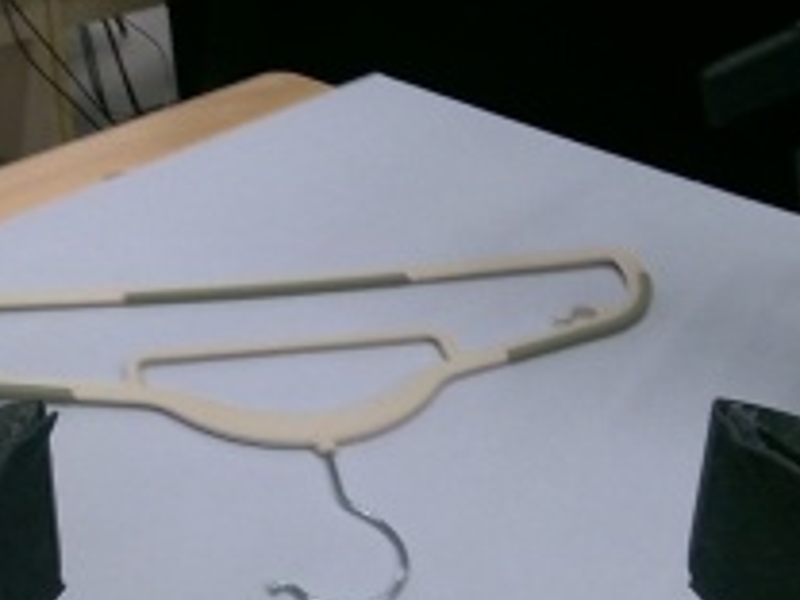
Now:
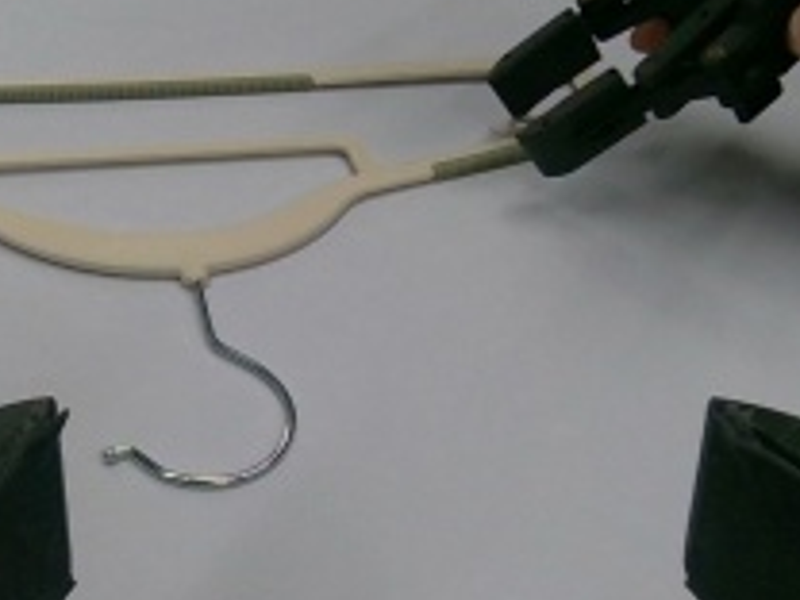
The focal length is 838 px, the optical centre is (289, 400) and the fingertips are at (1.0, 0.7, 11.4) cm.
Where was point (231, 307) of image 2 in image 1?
[358, 472]
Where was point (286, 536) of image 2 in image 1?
out of view
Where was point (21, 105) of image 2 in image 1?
[186, 305]
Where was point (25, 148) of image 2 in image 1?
[191, 341]
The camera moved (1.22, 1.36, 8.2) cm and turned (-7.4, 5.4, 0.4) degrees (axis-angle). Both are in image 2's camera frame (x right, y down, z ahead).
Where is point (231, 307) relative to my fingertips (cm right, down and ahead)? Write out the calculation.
Match in image 1: (358, 472)
Lens distortion: small
Corrected for the turn = (358, 472) rotated by (7.4, -5.4, -0.4) degrees = (279, 363)
Shift in y = 363 - 307 = 56 px
Pixels from centre = 363 - 400 = -37 px
Depth = (focal length * move down - pixels from centre * move ahead) / shift = (838 * 1.36 - (-37) * 8.2) / 56 = (1139.68 - (-303.4)) / 56 = 1443.08 / 56 = 25.8 cm
Right of the camera = (x - centre x) * depth / focal length = (231 - 289) * 25.8 / 838 = -1.8 cm
Down from the camera = (y - centre y) * depth / focal length = (307 - 400) * 25.8 / 838 = -2.9 cm
Offset = (right, down, depth) - fingertips = (-1.8, -2.9, 25.8) - (1.0, 0.7, 11.4) = (-2.8, -3.6, 14.4) cm
Between the fingers? no
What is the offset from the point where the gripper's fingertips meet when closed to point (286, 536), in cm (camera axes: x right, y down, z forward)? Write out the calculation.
Match in image 1: out of view, so can't triangulate
Estimated depth ≈ 20.2 cm
Right of the camera = (x - centre x) * depth / focal length = (286 - 289) * 20.2 / 838 = -0.1 cm
Down from the camera = (y - centre y) * depth / focal length = (536 - 400) * 20.2 / 838 = 3.3 cm
Offset = (right, down, depth) - fingertips = (-0.1, 3.3, 20.2) - (1.0, 0.7, 11.4) = (-1.1, 2.6, 8.8) cm
Between the fingers? no
